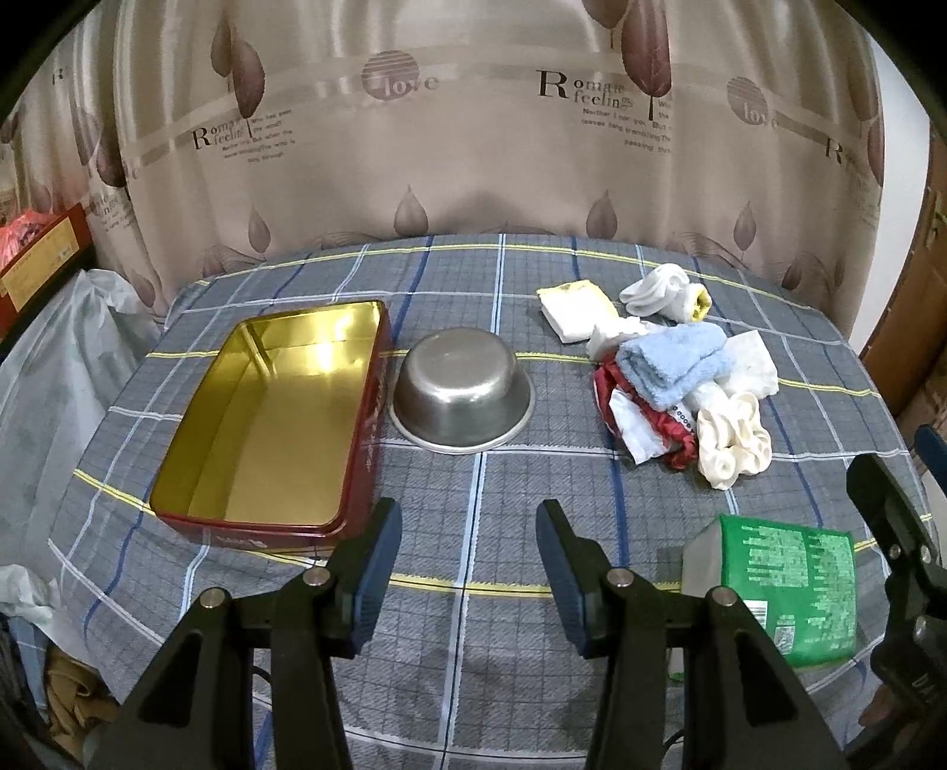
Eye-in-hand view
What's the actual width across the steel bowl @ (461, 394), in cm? 11.3
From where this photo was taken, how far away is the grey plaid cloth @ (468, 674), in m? 0.171
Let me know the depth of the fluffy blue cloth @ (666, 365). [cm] 24.9
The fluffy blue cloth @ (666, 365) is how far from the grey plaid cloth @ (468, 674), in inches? 10.0
